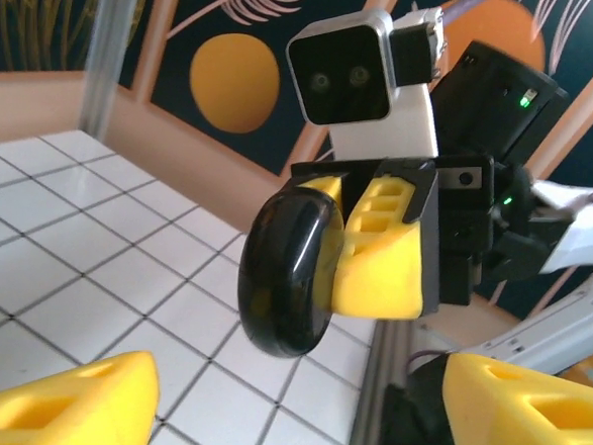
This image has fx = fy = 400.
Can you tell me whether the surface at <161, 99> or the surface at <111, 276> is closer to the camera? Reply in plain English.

Of the surface at <161, 99> and the surface at <111, 276>, the shallower in depth is the surface at <111, 276>.

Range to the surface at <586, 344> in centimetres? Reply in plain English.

Looking through the camera, the surface at <586, 344> is about 39.5 cm away.

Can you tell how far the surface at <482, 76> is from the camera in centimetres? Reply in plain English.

The distance between the camera and the surface at <482, 76> comes out to 22.1 cm.

